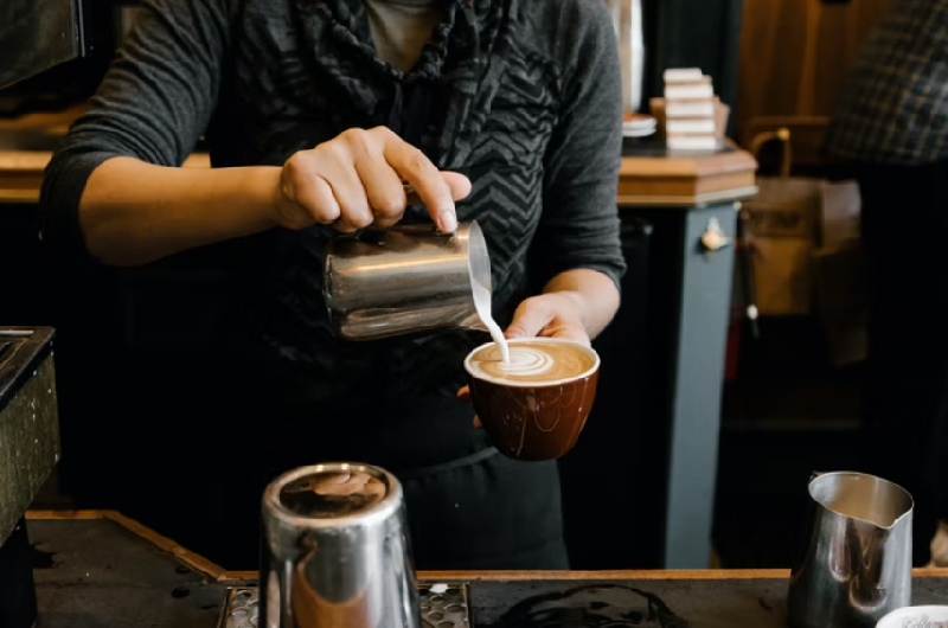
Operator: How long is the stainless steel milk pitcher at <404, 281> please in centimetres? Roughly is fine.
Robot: about 11 cm
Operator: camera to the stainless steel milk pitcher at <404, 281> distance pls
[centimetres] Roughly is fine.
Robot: about 109 cm
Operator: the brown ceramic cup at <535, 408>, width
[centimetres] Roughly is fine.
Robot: about 8 cm
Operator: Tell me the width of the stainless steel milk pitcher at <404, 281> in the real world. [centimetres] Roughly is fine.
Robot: about 7 cm
